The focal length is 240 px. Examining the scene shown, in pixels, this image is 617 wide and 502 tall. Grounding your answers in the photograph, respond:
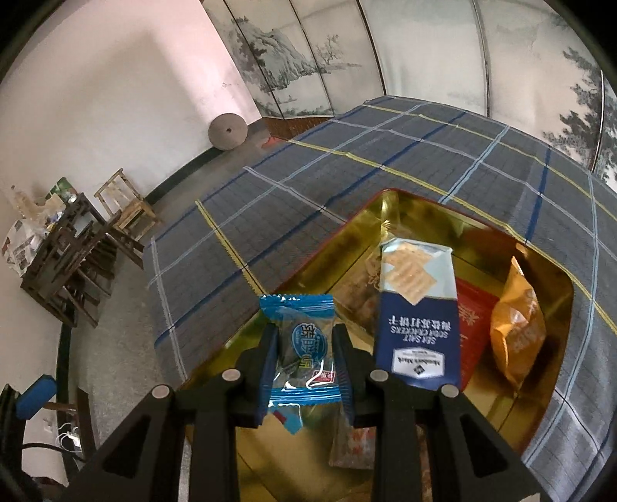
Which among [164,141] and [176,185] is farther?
[176,185]

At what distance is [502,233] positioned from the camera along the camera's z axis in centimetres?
11.9

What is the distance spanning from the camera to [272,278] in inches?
8.86

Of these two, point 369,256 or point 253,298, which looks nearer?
point 369,256

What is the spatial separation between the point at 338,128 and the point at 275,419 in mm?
469

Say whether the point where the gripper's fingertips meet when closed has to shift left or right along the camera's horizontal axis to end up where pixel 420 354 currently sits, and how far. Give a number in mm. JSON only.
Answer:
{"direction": "right", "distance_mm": 60}

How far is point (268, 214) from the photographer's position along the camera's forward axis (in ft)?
0.95

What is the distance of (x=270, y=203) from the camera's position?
0.30 metres

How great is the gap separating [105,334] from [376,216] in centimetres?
200.6

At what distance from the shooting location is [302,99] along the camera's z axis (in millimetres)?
1336

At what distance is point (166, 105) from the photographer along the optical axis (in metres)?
1.84

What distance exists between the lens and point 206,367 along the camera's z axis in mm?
134

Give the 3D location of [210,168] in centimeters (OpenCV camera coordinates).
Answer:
(-104.9, -109.9, 234.6)

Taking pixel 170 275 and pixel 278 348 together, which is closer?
pixel 278 348

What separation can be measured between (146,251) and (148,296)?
0.401 ft

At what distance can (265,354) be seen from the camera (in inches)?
3.58

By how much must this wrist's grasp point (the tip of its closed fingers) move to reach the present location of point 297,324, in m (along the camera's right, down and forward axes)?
(-0.004, -0.007, -0.009)

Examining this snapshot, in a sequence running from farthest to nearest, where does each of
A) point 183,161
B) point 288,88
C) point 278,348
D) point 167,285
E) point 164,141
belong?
point 183,161, point 164,141, point 288,88, point 167,285, point 278,348

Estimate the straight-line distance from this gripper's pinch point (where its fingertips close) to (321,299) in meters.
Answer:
0.02

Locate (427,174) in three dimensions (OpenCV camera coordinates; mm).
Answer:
(153, -115, 249)

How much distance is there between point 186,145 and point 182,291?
279.4 centimetres

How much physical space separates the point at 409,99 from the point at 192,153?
269.8cm

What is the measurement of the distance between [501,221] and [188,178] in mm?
2911

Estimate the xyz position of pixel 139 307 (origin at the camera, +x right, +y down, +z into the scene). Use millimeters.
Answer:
(-1131, 277, 1327)

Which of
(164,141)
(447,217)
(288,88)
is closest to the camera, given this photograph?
(447,217)

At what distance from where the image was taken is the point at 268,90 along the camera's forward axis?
1435 mm

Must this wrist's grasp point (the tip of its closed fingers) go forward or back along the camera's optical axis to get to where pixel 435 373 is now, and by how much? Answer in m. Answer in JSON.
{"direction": "back", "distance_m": 0.029}
